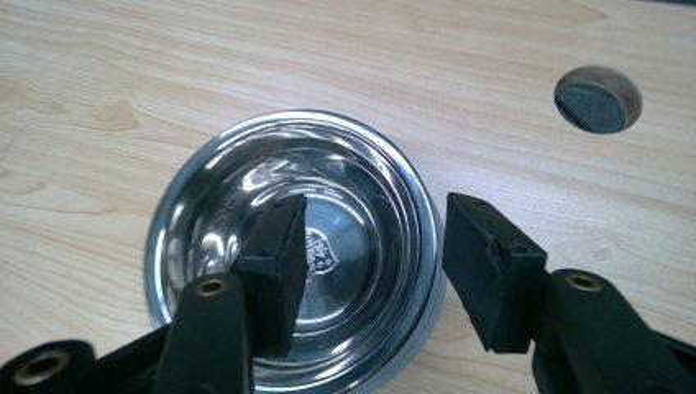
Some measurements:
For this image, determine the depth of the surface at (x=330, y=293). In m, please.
0.193 m
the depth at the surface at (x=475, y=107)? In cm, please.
23.7 cm
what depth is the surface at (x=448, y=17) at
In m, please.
0.265 m
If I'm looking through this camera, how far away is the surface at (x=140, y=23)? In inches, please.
12.1 in
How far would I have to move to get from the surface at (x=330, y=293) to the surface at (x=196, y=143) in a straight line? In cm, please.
14.8 cm
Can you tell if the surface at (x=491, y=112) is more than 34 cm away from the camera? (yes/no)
no
